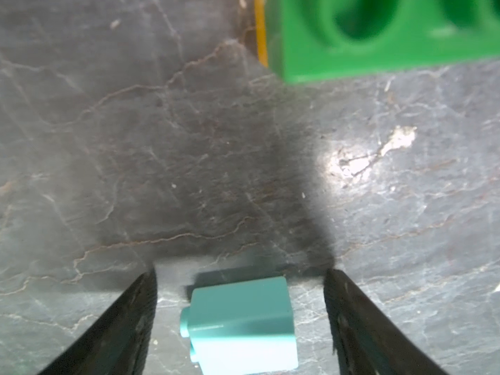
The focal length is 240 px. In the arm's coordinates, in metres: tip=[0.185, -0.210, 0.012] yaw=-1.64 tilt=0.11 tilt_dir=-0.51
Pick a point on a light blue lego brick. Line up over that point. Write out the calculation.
Light blue lego brick: pixel (242, 321)
Going straight down, the gripper lands at: (241, 288)
Gap right in the picture ≈ 0.000 m
Gap up in the picture ≈ -0.001 m
Picture right, in the arm's axes = (cos(yaw), sin(yaw)) = (cos(-1.64), sin(-1.64)) = (-0.069, -0.998)
Picture up, in the arm's axes = (-sin(yaw), cos(yaw)) = (0.998, -0.069)
Move = gap right × picture right + gap up × picture up = 0.000 × (-0.069, -0.998) + (-0.001) × (0.998, -0.069) = (-0.001, 0.000) m
New position = tip + move = (0.185, -0.210) + (-0.001, 0.000) = (0.184, -0.210) m
Distance to move = √((-0.001)² + 0.000²) = 0.001 m
Lined up before moving (within 0.02 m)? 0.001 < 0.02, so yes
